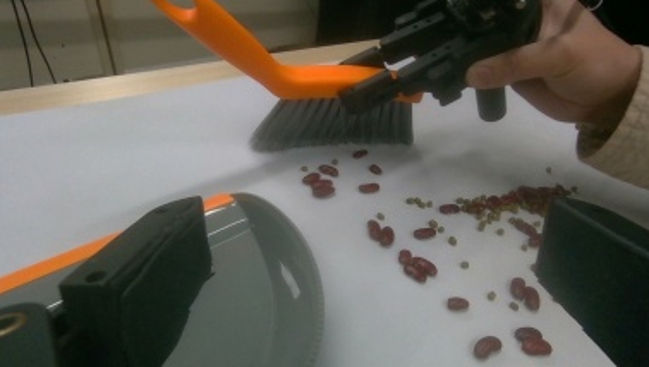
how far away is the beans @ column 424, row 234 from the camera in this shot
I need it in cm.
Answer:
Roughly 24.7cm.
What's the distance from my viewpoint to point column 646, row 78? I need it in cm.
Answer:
Roughly 23.0cm from the viewpoint.
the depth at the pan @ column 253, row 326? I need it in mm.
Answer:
Around 182mm.
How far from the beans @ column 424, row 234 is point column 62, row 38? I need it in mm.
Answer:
Best guess: 1377mm.
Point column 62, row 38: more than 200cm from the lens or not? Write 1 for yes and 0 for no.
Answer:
0
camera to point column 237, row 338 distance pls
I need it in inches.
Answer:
Maybe 6.9in.
